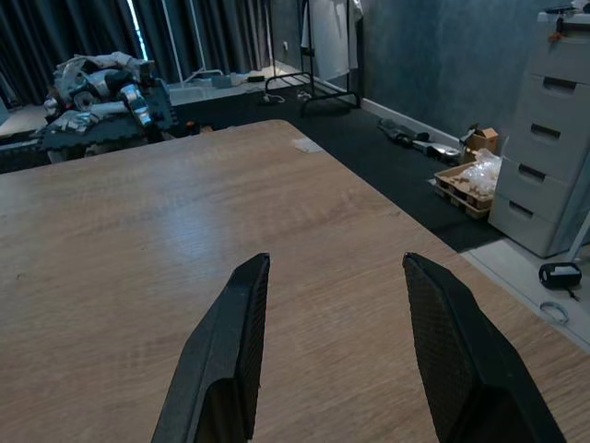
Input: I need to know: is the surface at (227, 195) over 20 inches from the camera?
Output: no
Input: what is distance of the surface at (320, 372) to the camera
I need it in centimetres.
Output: I'd estimate 20.7 centimetres.
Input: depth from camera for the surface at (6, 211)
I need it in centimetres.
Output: That's 40.5 centimetres.
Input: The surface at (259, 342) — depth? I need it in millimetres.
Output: That's 85 millimetres.
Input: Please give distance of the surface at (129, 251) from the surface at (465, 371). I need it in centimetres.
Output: About 31.0 centimetres, straight-line.
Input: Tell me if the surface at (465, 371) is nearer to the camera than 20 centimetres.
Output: yes
